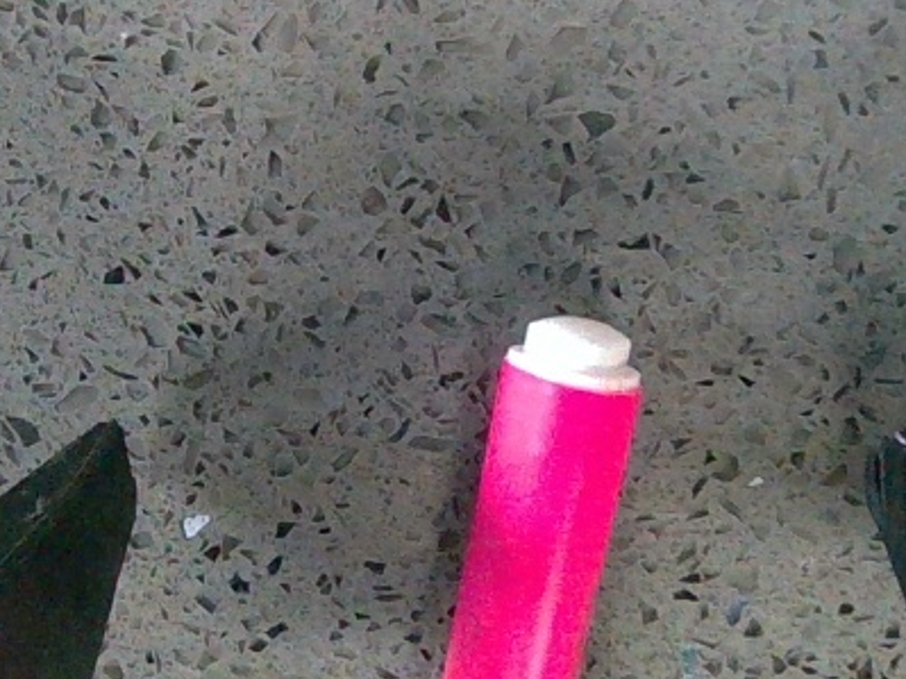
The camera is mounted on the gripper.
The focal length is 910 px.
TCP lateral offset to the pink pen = right by 0.6 centimetres
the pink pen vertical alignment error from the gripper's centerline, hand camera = down by 0.8 centimetres
